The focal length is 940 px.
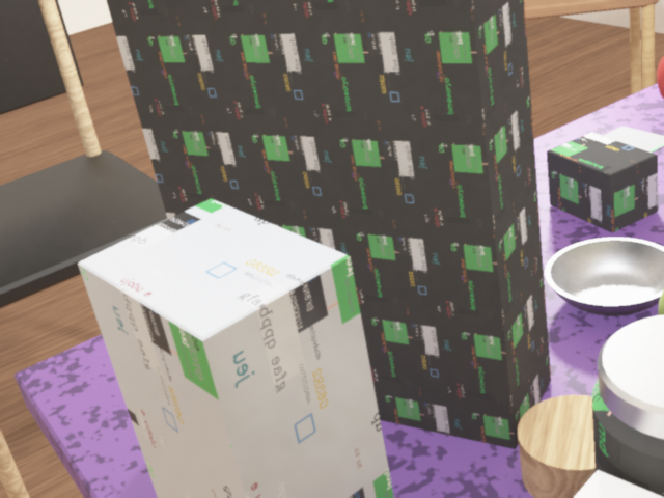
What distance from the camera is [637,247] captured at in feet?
1.972

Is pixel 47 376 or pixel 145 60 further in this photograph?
pixel 47 376

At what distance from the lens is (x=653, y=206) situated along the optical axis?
668mm

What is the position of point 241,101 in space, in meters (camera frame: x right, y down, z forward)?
(-0.044, -0.072, 0.455)

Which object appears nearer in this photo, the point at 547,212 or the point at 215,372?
the point at 215,372

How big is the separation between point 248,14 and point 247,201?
0.101 metres

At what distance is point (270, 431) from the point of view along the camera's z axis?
13.09 inches

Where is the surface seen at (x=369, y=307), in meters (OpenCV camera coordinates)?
(0.019, 0.030, 0.481)

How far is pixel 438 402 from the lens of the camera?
49.1cm

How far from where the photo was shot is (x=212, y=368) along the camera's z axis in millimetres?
308

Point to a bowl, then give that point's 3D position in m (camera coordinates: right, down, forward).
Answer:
(608, 275), at (0.178, 0.017, 0.603)

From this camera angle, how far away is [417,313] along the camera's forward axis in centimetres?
46.8

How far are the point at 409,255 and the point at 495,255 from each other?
1.75 inches

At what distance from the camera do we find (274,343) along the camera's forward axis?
0.322 meters

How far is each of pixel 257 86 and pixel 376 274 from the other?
0.357 ft

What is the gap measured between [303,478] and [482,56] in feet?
0.607

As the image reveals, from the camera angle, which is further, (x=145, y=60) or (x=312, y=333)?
(x=145, y=60)

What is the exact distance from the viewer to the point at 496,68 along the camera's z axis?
1.324 ft

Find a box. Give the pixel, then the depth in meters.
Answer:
(603,181), 0.644 meters
